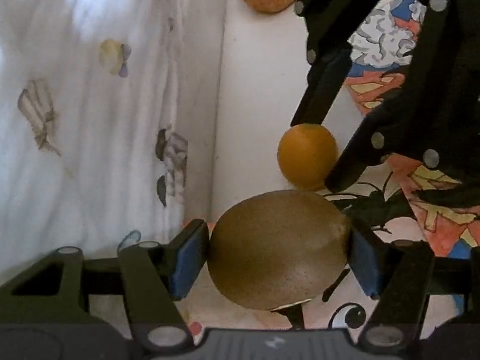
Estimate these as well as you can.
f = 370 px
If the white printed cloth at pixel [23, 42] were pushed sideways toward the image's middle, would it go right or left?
Right
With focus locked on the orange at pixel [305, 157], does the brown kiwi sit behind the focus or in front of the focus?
In front of the focus
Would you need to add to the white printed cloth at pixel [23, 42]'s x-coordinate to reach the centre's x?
Yes
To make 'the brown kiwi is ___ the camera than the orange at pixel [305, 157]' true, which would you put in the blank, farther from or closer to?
Closer to
